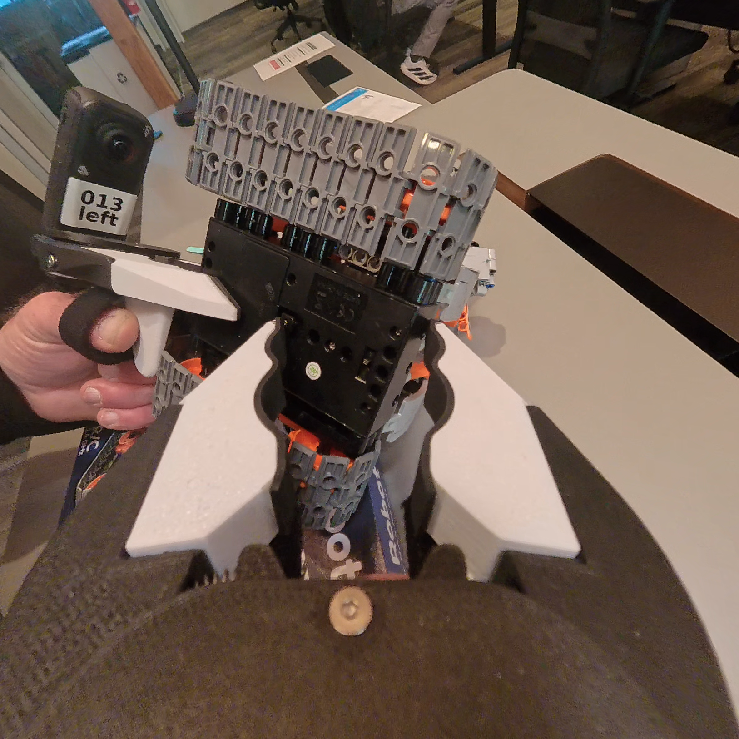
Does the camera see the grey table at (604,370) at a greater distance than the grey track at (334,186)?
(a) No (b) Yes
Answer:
(b)
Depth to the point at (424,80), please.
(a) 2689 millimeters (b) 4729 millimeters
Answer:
(a)
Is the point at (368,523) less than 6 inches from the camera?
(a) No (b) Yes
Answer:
(a)
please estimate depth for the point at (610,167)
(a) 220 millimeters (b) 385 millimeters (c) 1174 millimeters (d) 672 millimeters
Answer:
(b)
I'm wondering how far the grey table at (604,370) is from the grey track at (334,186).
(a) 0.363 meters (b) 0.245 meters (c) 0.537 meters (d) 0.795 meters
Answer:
(b)
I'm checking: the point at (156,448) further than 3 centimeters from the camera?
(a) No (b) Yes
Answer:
(b)
